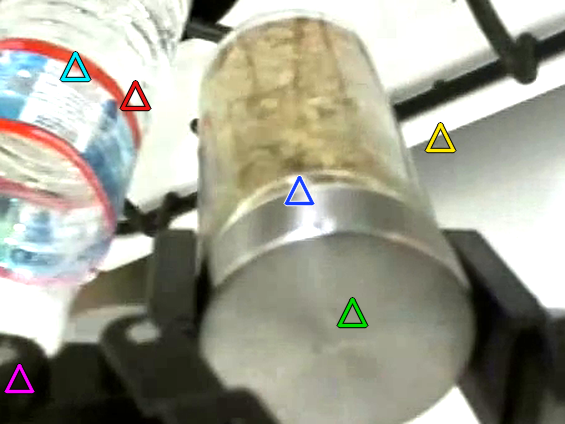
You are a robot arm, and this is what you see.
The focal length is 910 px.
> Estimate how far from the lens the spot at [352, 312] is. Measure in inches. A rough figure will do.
6
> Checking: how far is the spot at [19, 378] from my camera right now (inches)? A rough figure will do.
4
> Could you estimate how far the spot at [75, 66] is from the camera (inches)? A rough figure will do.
10
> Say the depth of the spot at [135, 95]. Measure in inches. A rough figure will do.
11
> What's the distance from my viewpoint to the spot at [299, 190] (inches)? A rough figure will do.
6
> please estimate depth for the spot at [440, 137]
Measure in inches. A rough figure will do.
17
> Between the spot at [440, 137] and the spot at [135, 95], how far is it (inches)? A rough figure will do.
8
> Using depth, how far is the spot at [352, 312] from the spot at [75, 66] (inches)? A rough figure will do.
6
